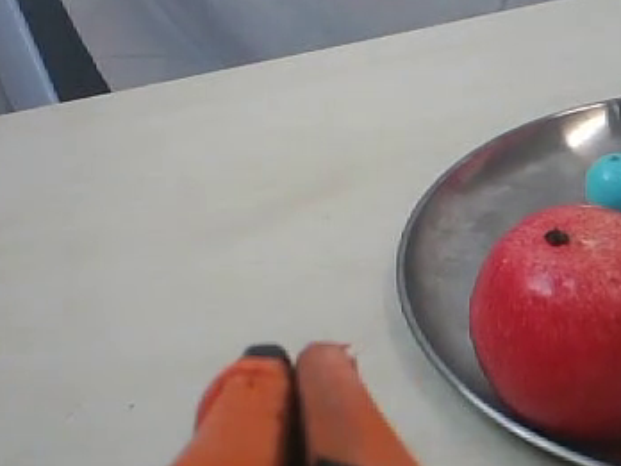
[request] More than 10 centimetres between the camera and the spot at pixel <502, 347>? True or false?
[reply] True
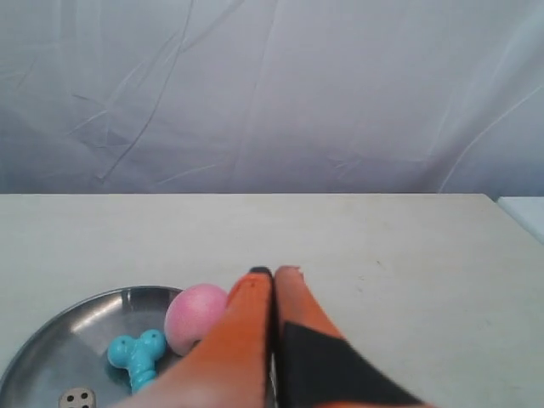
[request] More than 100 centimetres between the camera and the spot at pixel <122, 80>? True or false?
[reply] False
